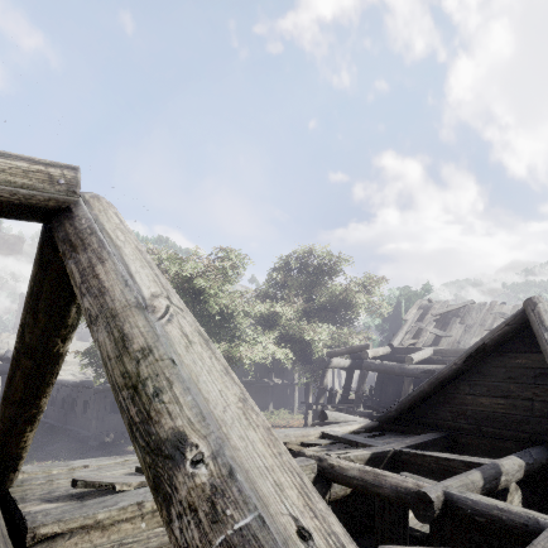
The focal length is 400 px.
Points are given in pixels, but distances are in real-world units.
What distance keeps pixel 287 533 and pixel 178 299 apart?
4.44 ft

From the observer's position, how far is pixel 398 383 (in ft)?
63.2

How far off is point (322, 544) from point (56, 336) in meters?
3.49

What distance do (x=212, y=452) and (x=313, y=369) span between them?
25.1 m

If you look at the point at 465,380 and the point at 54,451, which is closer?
the point at 465,380

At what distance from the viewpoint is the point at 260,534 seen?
3.24 feet

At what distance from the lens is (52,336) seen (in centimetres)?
375

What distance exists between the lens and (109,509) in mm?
4831

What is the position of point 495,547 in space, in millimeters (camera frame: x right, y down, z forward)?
(3791, 4700, 6308)

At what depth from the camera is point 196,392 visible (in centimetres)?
141

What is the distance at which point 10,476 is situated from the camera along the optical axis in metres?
5.64

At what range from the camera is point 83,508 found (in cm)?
484

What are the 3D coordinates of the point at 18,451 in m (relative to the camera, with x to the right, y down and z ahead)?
(-3.19, 2.26, 5.17)

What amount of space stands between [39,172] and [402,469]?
8.08 metres

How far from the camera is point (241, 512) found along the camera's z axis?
1043 millimetres

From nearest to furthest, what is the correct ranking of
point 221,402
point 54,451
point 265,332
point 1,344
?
point 221,402
point 265,332
point 54,451
point 1,344

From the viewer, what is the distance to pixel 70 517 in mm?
4588

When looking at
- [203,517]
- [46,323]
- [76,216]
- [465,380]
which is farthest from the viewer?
[465,380]

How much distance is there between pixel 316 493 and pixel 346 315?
25795 mm

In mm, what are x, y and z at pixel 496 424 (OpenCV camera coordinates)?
(5277, 3603, 8939)

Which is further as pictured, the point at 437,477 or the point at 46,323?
the point at 437,477

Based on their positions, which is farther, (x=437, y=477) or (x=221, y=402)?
(x=437, y=477)

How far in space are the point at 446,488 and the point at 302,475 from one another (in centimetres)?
536
